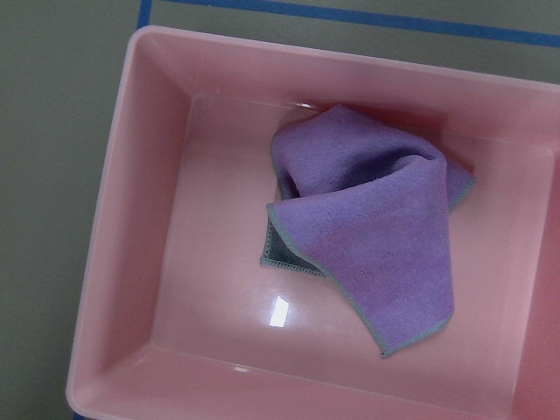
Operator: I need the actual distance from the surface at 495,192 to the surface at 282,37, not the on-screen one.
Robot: The distance is about 218mm.
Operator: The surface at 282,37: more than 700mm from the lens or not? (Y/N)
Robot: N
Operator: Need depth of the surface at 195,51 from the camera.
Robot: 265mm, roughly.
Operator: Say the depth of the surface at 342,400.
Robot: Roughly 316mm.
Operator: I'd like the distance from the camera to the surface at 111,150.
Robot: 249mm.
